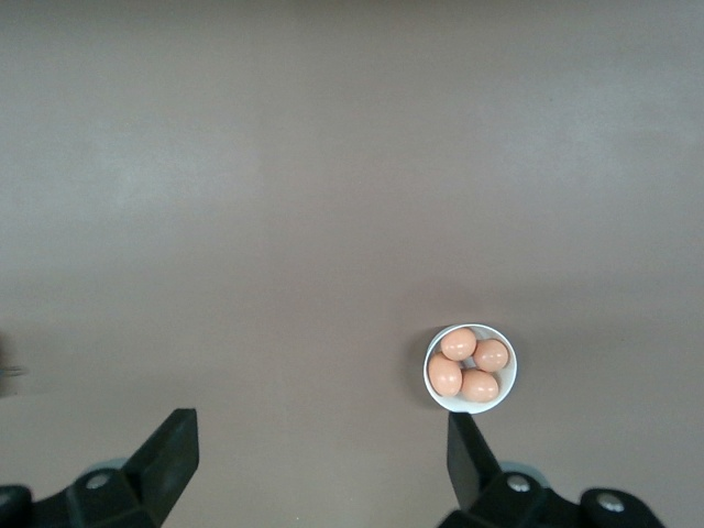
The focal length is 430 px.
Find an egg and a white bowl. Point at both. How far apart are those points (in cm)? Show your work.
Egg: at (443, 371), depth ≈ 53.3 cm
White bowl: at (458, 404), depth ≈ 54.3 cm
Gap in the image plane ≈ 4.9 cm
Depth gap = 54.3 - 53.3 = 1.0 cm
Distance = √(gap in the image plane² + depth gap²) = √(4.9² + 1.0²) = 5.0 cm
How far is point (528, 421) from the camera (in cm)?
58.6
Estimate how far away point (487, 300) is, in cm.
56.5
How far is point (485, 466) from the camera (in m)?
0.114
